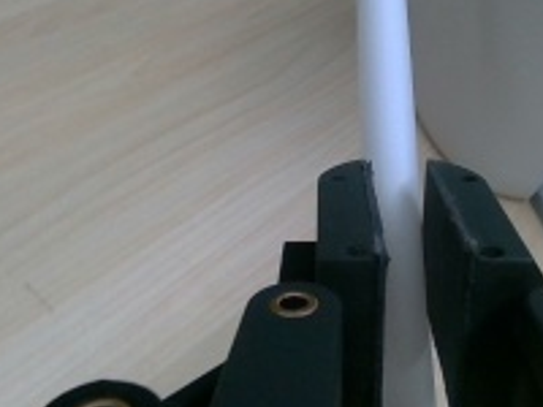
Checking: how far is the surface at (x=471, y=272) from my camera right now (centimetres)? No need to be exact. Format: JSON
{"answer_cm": 7}
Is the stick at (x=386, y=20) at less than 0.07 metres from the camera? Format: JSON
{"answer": false}
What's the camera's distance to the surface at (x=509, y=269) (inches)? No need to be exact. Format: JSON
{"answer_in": 3}
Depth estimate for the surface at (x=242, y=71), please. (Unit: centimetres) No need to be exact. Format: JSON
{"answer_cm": 38}
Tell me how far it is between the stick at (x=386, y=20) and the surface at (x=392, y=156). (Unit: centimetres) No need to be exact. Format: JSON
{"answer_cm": 4}
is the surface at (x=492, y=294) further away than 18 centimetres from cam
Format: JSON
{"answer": false}
